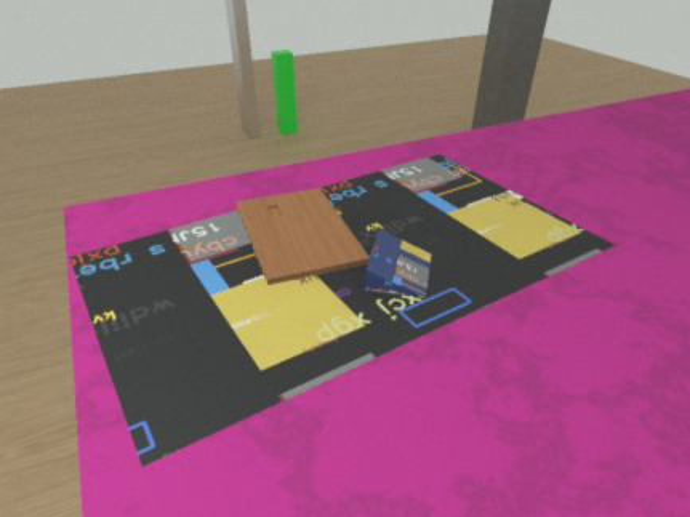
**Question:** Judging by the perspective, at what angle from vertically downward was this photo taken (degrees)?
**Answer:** 56

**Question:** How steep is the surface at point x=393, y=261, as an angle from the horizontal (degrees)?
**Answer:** 23

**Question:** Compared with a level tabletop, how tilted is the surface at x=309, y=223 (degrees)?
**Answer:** 0

